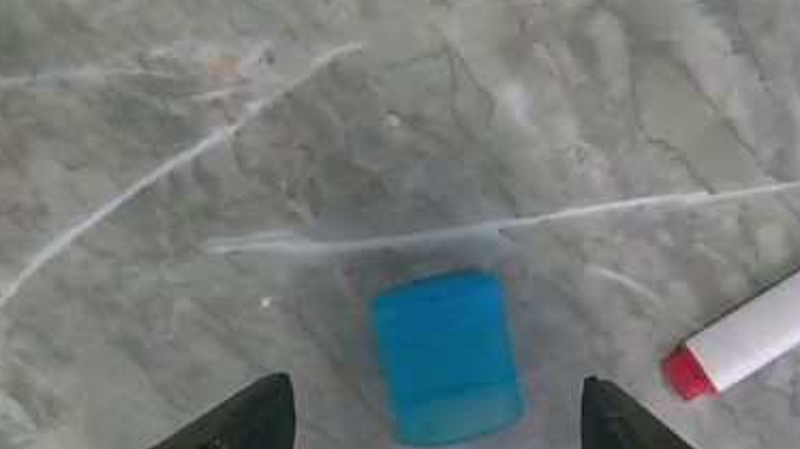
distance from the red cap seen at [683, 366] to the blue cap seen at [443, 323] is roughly 53mm
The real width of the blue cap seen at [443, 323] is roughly 26mm.
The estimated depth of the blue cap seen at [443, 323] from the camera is 166mm.
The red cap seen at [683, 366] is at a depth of 179mm.
